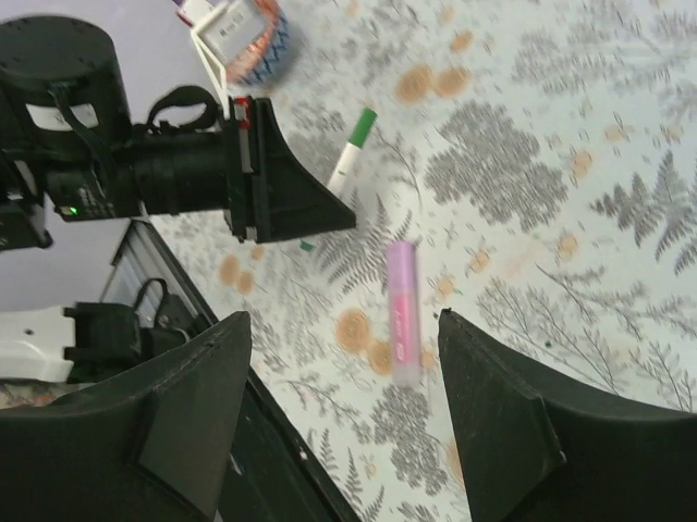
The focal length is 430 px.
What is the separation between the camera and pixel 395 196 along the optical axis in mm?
390

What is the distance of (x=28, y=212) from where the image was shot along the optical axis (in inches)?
10.04

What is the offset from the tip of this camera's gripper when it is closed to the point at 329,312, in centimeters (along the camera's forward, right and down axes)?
(26.4, -1.7, 2.6)

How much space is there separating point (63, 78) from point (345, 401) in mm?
306

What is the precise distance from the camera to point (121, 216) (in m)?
0.28

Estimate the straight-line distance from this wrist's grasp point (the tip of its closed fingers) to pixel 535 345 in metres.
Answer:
0.19

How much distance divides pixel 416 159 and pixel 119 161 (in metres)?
0.24

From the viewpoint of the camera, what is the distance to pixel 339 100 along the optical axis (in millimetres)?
466

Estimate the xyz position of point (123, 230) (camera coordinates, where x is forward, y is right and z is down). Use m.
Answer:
(0.738, -0.391, -0.062)

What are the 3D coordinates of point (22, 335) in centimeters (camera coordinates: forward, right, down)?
(41.1, -31.7, 6.8)

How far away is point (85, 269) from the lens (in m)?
0.73

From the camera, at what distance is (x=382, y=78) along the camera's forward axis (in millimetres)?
431

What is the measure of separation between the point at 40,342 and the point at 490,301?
0.42 m

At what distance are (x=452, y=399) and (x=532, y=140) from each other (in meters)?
0.26

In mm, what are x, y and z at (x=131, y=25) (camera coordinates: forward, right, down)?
(591, -304, -336)

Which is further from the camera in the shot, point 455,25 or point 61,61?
point 455,25

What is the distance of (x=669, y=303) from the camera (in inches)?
9.73

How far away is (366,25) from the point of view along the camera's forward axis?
1.520ft

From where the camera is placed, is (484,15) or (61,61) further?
(484,15)

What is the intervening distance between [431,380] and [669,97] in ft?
0.81

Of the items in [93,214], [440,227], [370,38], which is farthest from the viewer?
[370,38]

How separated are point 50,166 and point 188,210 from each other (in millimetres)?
82

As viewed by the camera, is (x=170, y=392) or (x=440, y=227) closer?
(x=170, y=392)

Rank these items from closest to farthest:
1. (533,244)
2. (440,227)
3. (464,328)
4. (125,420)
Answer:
(125,420)
(464,328)
(533,244)
(440,227)

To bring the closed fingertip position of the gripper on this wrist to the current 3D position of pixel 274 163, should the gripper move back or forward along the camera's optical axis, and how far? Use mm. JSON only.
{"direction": "forward", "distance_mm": 150}

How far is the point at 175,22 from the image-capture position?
621 millimetres

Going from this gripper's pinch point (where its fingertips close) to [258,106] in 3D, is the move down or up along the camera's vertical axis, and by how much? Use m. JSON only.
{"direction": "up", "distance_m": 0.123}
